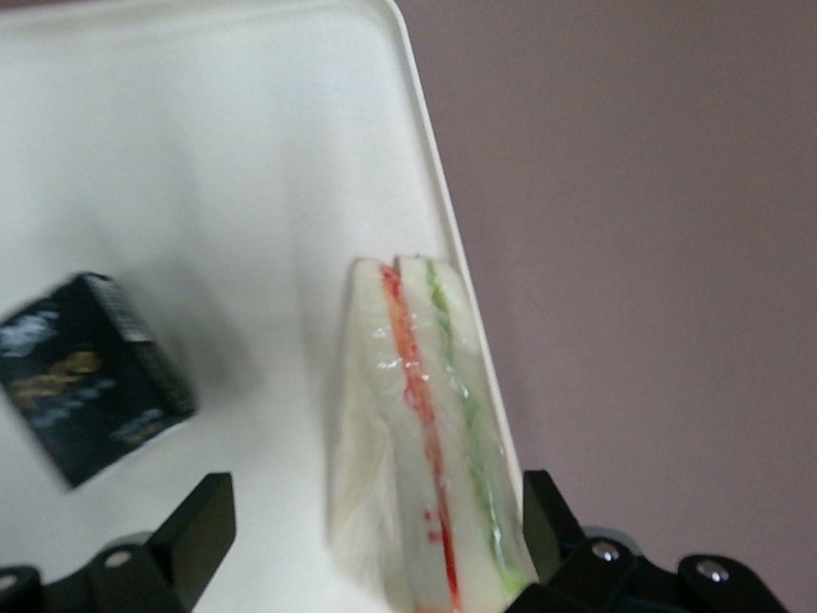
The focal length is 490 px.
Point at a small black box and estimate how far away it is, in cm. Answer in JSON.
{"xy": [93, 378], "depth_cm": 20.1}
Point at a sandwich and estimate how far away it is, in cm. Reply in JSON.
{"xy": [429, 422], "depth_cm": 24.3}
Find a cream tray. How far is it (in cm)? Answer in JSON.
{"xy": [230, 153], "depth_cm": 24.2}
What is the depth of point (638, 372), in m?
0.266
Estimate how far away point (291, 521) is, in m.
0.238
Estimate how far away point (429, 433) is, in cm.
24.2
